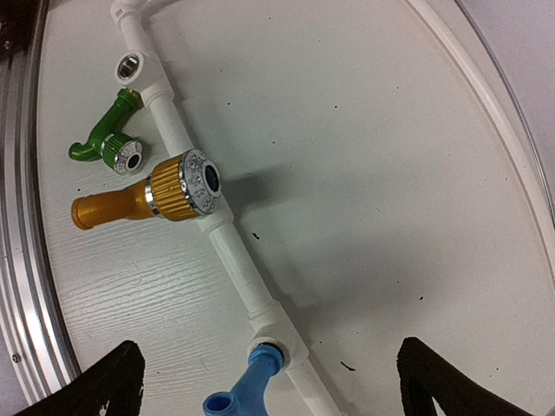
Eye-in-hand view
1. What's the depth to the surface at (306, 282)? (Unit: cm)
29.5 cm.
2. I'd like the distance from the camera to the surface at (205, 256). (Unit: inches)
Looks like 11.4 in.
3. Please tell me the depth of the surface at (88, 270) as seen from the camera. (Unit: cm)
Around 27.5 cm.
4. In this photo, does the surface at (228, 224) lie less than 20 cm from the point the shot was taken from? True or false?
false
